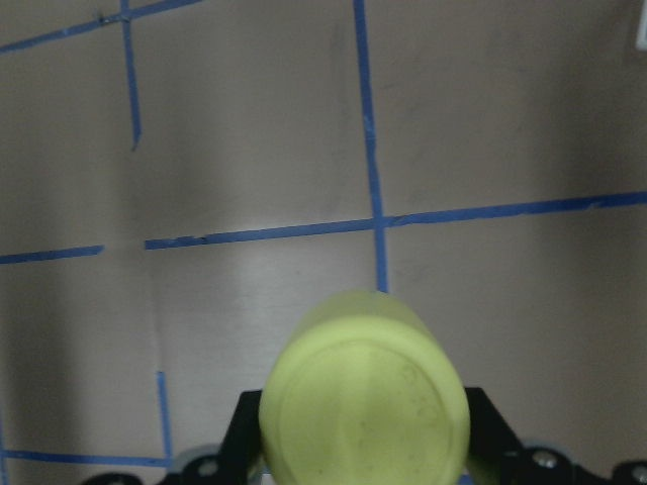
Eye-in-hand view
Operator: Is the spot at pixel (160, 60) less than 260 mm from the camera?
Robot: no
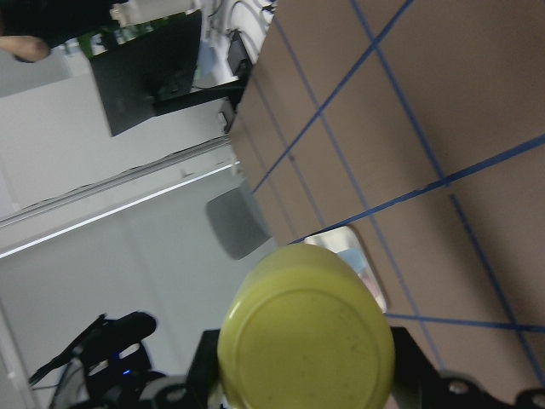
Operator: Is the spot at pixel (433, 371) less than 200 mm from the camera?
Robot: yes
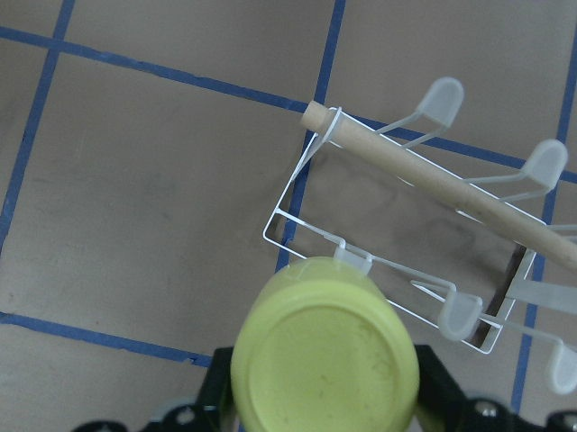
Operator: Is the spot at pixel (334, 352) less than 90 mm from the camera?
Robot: no
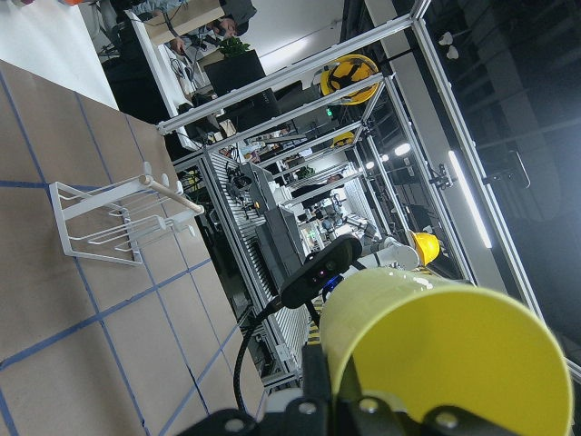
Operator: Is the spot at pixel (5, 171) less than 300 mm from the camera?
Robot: no
